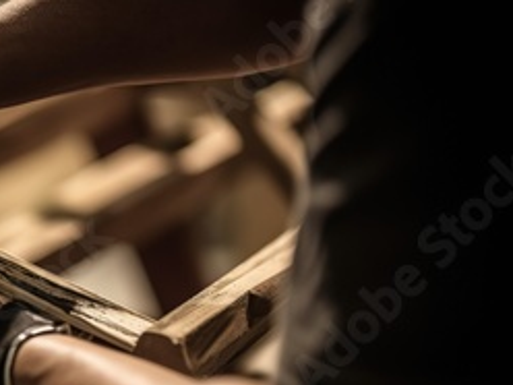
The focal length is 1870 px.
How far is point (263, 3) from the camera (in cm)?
120.3
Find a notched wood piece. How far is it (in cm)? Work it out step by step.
Position in the image: (222, 315)
Edges: (160, 363), (296, 230)
Apparent size = √((296 − 160)² + (363 − 230)²) = 190 px
True size ≈ 10.8 cm
Depth = focal length × true size / apparent size = 1870 × 10.8 / 190 = 106.3 cm
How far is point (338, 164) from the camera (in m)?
0.876
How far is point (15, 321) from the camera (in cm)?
100.7
